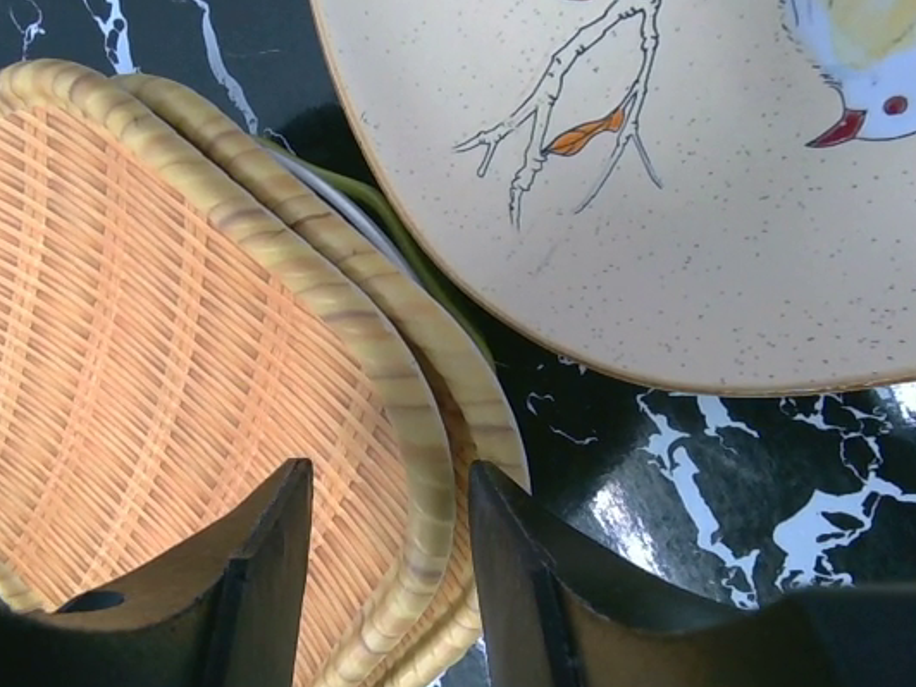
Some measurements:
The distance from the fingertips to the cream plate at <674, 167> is 9.0 centimeters.
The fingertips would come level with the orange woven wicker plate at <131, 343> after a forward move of 6.8 centimeters.
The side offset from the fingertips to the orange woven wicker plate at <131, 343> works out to 8.2 centimeters left.
